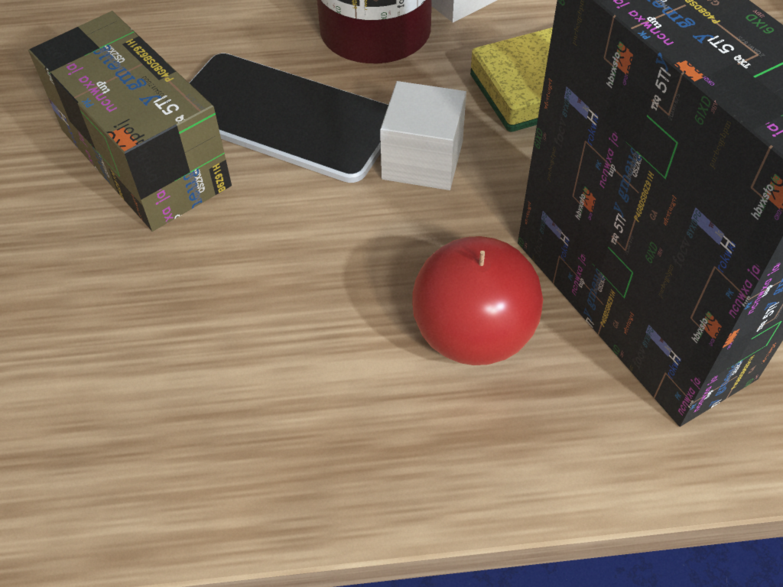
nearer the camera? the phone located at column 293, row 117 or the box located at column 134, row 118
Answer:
the box
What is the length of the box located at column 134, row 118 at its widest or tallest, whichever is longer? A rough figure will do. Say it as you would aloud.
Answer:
fourteen centimetres
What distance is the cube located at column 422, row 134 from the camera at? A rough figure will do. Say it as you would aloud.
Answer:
fifty-seven centimetres
